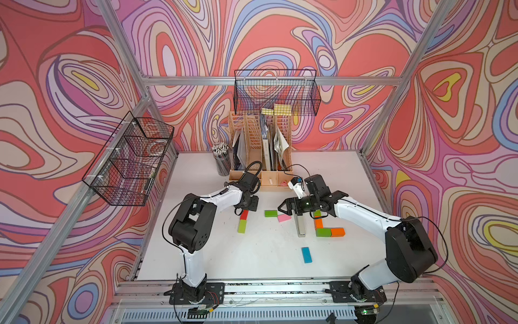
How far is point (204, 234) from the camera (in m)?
0.51
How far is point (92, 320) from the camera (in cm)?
65.0
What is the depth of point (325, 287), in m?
0.78
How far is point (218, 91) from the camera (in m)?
0.97
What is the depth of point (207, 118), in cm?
109.4
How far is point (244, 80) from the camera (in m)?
0.89
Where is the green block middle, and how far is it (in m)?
(271, 213), 0.948 m
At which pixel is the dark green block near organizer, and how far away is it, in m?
(320, 232), 0.902 m
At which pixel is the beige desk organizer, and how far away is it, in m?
(262, 144), 0.875 m
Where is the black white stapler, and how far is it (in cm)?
(300, 219), 90.6 cm
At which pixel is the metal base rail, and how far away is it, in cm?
(293, 297), 74.4 cm
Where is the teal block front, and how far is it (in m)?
(306, 255), 0.832 m
